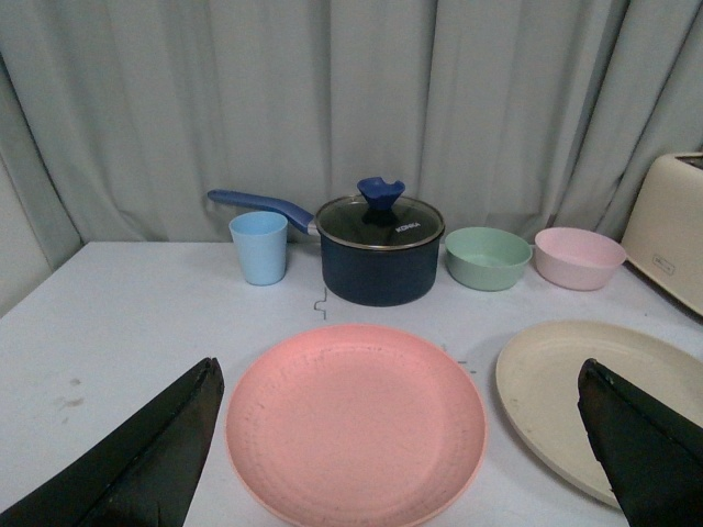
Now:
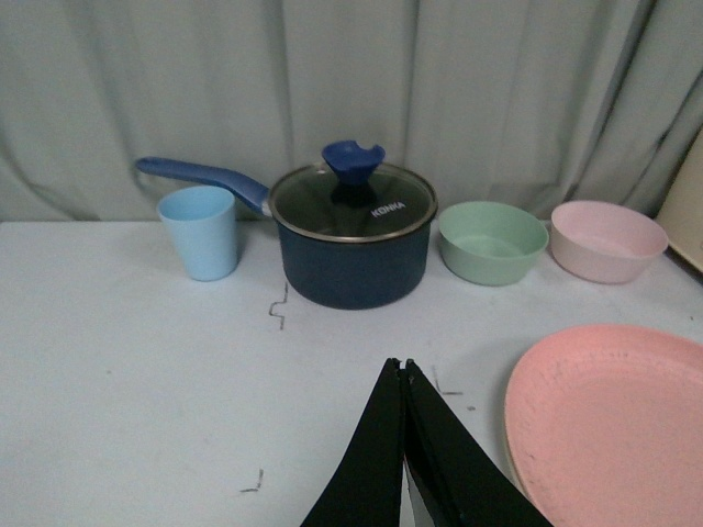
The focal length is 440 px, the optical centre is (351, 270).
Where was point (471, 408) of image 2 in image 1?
[473, 372]
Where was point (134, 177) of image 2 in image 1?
[203, 206]
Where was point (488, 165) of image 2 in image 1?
[483, 198]
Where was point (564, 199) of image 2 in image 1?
[546, 226]
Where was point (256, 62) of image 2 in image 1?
[307, 119]
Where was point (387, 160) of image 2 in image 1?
[405, 194]
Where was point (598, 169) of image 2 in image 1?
[571, 202]
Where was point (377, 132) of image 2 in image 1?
[397, 173]
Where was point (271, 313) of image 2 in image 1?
[316, 308]
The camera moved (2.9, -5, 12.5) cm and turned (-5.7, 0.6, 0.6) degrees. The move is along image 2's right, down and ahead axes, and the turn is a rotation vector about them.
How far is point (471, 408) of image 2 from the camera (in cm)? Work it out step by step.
In image 1: (473, 372)
Lens distortion: small
Corrected for the turn = (473, 372) rotated by (5.7, -0.6, -0.6) degrees = (467, 325)
Parallax in y = 325 − 408 = -83 px
Pixels from centre = 325 − 270 = 55 px
Depth = (focal length × move down − pixels from centre × move ahead) / parallax = (440 × (-5) − 55 × 12.5) / (-83) = (-2200 − 687.5) / (-83) = -2887.5 / (-83) = 34.8 cm
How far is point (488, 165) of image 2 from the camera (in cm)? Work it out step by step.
In image 1: (483, 198)
Lens distortion: small
Corrected for the turn = (483, 198) rotated by (5.7, -0.6, -0.6) degrees = (480, 151)
Parallax in y = 151 − 165 = -14 px
Pixels from centre = 151 − 270 = -119 px
Depth = (focal length × move down − pixels from centre × move ahead) / parallax = (440 × (-5) − (-119) × 12.5) / (-14) = (-2200 − (-1487.5)) / (-14) = -712.5 / (-14) = 50.9 cm
